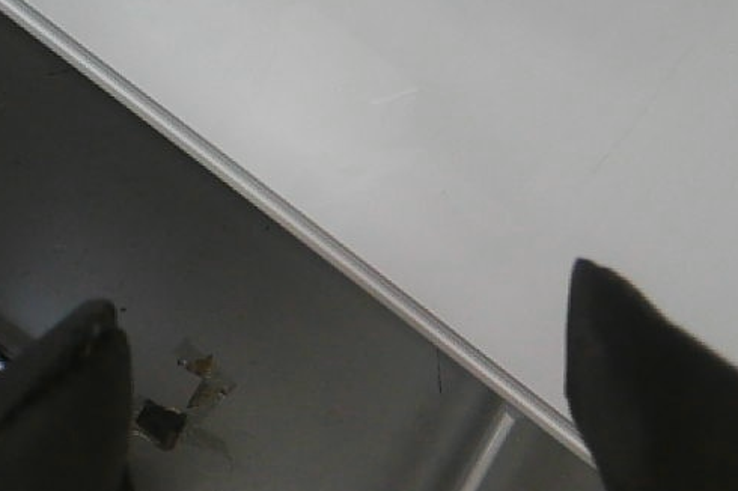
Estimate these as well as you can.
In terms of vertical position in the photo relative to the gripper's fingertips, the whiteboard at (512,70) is further up.
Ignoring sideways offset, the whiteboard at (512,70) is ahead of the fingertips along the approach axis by 25.3 cm.
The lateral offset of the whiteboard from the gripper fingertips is 7.9 cm to the right.
